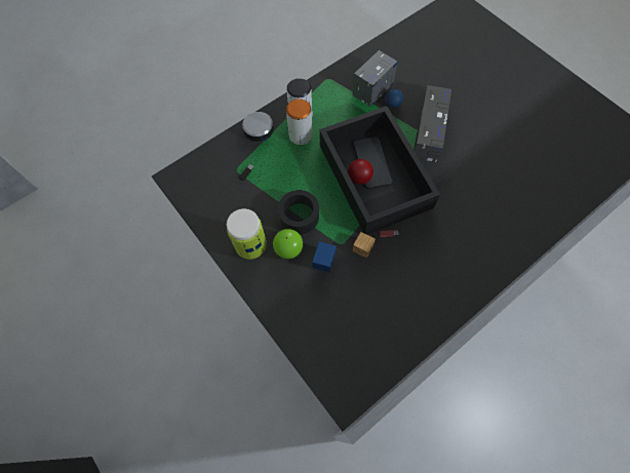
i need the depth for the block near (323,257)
Around 110.0 cm
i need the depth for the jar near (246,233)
Around 103.2 cm
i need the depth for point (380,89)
Around 131.4 cm
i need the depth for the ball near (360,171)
Around 116.4 cm
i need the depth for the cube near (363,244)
Around 111.4 cm
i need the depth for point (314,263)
Around 109.7 cm
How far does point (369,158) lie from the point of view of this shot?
Around 124.8 cm
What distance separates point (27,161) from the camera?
Around 216.2 cm
